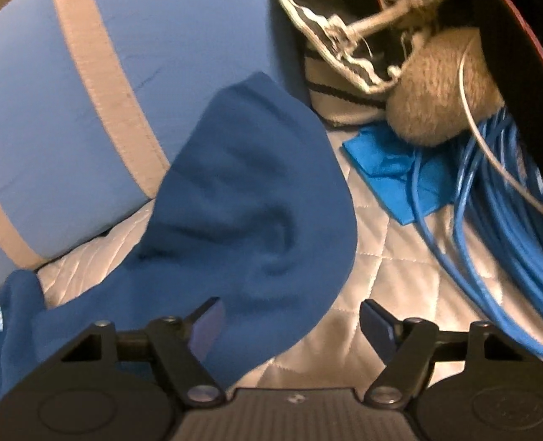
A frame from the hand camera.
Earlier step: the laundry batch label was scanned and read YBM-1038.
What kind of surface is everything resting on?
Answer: Things are resting on a pale beige surface with a quilted texture.
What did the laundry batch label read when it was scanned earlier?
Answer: The laundry batch label read YBM-1038.
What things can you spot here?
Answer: I can see dark blue fabric, a blue padded shape with tan stripes, blue cords, a bright blue cloth, a fuzzy tan object, patterned fabric and black gripper parts.
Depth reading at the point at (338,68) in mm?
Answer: 241
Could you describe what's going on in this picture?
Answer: A dark blue piece of fabric lies draped over a pale quilted surface, with a blue padded shape with tan stripes behind it. On the right are a bundle of blue cords, a bright blue cloth, a fuzzy tan object and some patterned fabric. Dark gripper parts reach in along the bottom edge.
